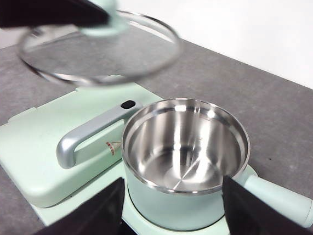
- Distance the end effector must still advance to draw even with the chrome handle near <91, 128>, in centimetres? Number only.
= 20.6
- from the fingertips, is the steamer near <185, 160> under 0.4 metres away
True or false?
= true
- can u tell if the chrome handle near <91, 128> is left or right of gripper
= left
